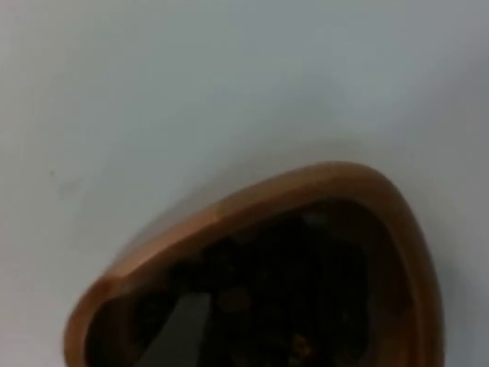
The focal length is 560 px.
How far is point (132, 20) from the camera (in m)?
0.172
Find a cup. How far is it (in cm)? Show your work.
Position in the image: (301, 183)
Endpoints: (105, 273), (434, 273)
Size in pixels = 434 - 105 = 329 px
Physical size ~ 9.4 cm
Depth = focal length * physical size / size in pixels = 560 * 9.4 / 329 = 16.0 cm
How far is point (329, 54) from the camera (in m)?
0.171
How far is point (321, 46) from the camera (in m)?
0.171
